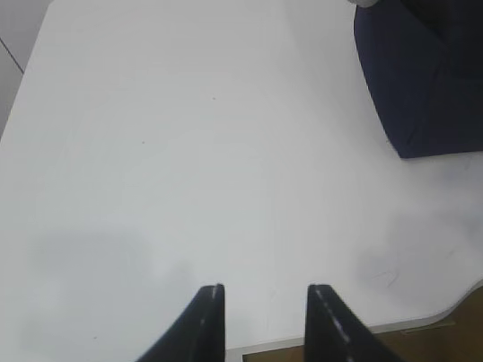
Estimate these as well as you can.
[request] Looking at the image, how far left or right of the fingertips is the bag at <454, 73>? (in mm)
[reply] Best guess: 136 mm to the right.
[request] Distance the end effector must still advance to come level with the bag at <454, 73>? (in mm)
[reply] Estimated 228 mm.
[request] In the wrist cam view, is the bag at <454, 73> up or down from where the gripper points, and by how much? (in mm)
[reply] That's 47 mm up, gripper frame.
